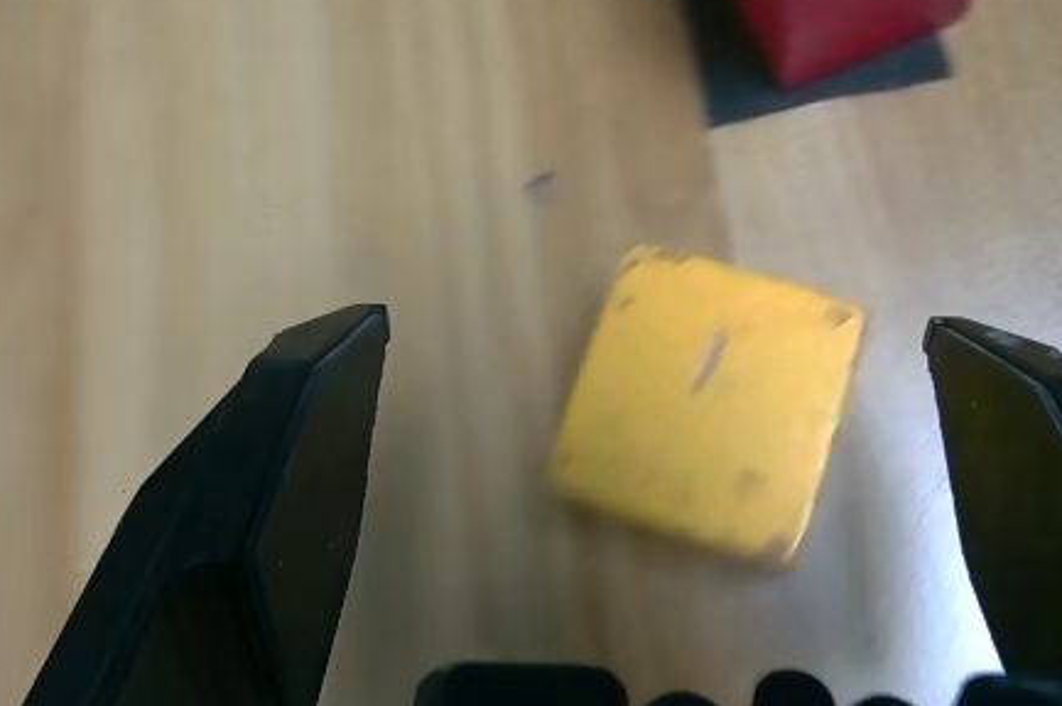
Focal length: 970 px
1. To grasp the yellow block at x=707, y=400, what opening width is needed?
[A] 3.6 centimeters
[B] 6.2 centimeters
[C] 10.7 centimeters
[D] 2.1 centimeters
[A]
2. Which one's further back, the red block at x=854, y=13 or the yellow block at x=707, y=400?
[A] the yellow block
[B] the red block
[B]
